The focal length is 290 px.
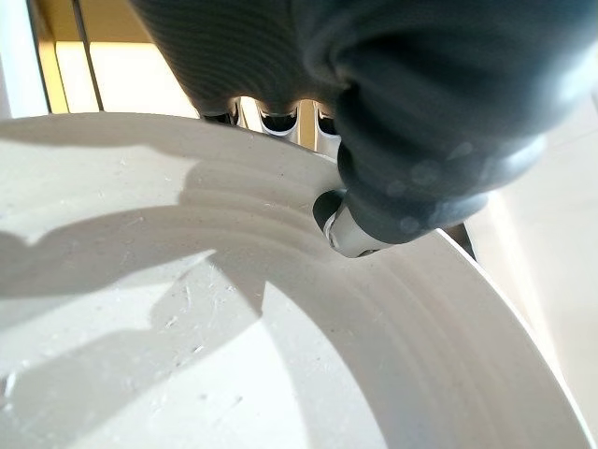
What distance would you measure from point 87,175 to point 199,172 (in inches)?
1.64

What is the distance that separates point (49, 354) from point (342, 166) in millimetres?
125

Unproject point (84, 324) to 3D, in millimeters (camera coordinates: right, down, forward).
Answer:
(-84, 32, 112)

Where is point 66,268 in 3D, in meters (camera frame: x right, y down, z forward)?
(-0.095, 0.011, 0.117)

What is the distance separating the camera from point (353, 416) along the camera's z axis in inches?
4.36

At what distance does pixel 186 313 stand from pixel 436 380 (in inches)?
3.97

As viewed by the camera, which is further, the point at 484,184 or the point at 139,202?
the point at 139,202

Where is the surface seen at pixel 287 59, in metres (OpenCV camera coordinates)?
(-0.004, -0.045, 0.072)

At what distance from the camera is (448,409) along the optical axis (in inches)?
4.34

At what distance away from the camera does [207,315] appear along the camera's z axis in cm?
11.7

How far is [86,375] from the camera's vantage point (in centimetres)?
10.7

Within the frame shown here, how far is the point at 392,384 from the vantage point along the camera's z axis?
4.55 inches

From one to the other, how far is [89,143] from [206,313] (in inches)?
2.95

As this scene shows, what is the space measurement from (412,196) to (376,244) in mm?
25

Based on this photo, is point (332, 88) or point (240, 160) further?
point (240, 160)

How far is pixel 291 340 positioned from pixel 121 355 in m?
0.06

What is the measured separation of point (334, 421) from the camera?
0.11m

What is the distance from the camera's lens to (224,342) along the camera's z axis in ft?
0.37

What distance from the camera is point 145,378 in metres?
0.11

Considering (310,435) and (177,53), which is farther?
(310,435)

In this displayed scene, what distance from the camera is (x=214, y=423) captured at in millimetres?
105
